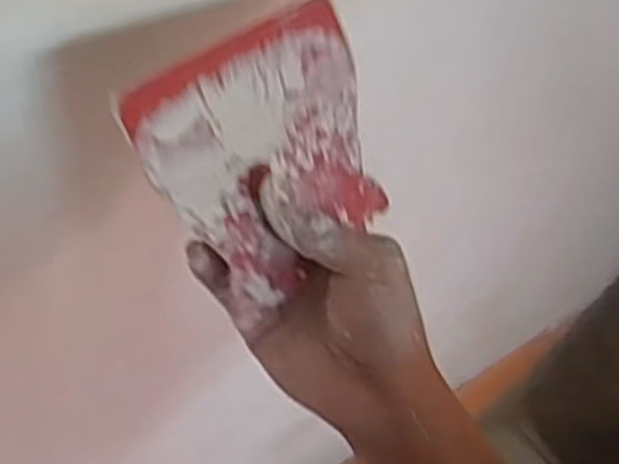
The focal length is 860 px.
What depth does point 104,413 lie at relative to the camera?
0.707 meters

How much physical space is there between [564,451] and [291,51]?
173.4cm

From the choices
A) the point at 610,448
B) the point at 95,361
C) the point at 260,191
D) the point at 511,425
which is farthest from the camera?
the point at 511,425

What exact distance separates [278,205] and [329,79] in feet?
0.237

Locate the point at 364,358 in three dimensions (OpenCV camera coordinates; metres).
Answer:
(0.023, 0.053, 0.364)

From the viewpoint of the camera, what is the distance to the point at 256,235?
0.355 metres

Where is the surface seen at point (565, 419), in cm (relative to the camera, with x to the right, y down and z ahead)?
(56.1, 41.0, 187.9)

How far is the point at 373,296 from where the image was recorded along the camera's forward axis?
13.94 inches

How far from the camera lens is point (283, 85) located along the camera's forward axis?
1.199 ft

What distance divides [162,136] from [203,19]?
0.081 meters

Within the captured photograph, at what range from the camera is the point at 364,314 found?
1.171 ft

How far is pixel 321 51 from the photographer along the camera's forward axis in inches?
14.98

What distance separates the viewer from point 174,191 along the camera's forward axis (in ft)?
1.070

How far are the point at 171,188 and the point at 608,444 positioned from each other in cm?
169.3

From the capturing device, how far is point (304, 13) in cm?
37.7

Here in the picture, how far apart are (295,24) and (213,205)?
0.091m

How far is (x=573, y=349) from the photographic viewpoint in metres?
1.795

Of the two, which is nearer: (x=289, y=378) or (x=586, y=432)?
(x=289, y=378)

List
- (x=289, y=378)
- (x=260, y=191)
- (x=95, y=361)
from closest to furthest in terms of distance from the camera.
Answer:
(x=260, y=191)
(x=289, y=378)
(x=95, y=361)

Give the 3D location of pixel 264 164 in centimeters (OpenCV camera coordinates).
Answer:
(-1.9, -2.8, 35.7)

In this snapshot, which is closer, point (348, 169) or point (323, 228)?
point (323, 228)

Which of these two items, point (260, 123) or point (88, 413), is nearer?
point (260, 123)

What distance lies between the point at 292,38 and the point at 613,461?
167.5 cm
